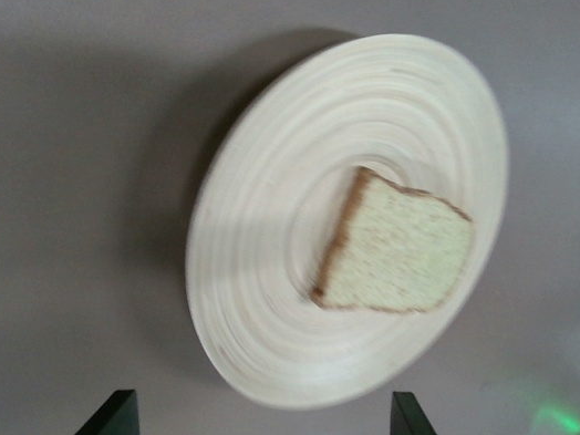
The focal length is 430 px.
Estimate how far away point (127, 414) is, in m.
0.14
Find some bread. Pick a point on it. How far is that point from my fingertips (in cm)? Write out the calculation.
Where the fingertips would meet: at (264, 417), depth: about 16.4 cm
Bread: at (396, 252), depth: about 36.9 cm
Ahead = object depth - fingertip depth = 36.9 - 16.4 = 20.5 cm
Right of the fingertips: about 10.1 cm
Down from the fingertips: about -6.4 cm
Distance = sqrt(ahead^2 + right^2 + down^2) = sqrt(20.5^2 + 10.1^2 + (-6.4)^2) = 23.7 cm
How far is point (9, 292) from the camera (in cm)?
25.2
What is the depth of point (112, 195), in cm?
26.2
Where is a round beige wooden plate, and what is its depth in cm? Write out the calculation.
Location: (396, 105)
Opposite edges: (240, 391), (451, 49)
Apparent size = sqrt((451 - 240)^2 + (391 - 49)^2) = 402 px
Physical size: about 29.8 cm
Distance from the camera = focal length * physical size / apparent size = 430 * 29.8 / 402 = 31.9 cm
